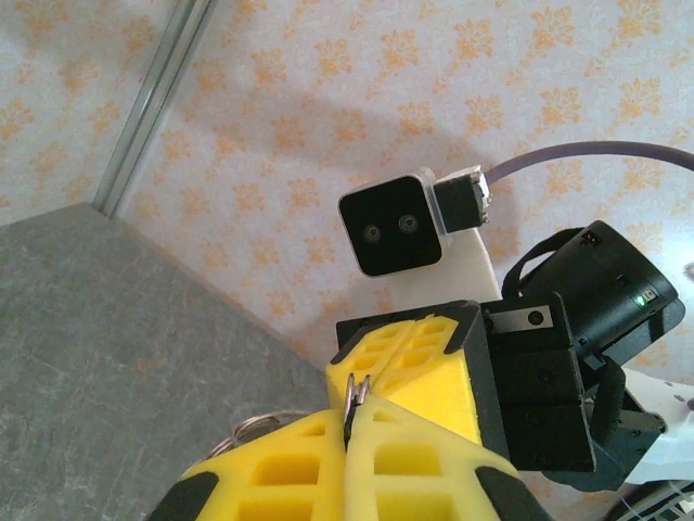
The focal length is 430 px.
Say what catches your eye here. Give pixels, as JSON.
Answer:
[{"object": "purple cable", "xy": [586, 152]}]

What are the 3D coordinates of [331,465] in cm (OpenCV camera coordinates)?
(-0.2, 3.0, 6.2)

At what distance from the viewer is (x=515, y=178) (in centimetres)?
60.3

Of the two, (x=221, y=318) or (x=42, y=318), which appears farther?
(x=221, y=318)

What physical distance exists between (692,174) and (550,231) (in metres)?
0.18

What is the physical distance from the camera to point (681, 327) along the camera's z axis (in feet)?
2.06

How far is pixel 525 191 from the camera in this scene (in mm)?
606

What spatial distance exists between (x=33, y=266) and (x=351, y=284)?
0.44m

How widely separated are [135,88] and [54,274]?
0.29m

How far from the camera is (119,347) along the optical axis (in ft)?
1.71

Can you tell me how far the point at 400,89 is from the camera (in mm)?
593

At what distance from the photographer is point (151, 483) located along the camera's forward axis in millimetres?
422

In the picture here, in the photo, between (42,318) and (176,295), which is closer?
(42,318)

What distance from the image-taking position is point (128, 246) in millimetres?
673

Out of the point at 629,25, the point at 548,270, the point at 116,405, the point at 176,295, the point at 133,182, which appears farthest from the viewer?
the point at 133,182

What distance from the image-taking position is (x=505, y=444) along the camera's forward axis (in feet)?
0.52

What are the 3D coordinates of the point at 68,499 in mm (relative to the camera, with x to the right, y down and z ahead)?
(-240, 210, 372)

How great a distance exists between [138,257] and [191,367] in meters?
0.21
